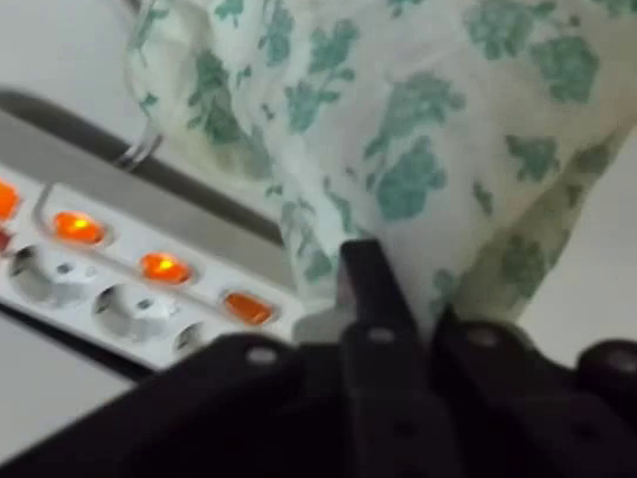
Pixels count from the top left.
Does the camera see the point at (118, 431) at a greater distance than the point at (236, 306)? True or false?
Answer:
false
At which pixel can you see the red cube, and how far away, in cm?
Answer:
not in view
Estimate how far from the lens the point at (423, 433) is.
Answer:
about 10.0 centimeters
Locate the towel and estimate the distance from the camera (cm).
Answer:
(437, 37), 16.5 centimeters
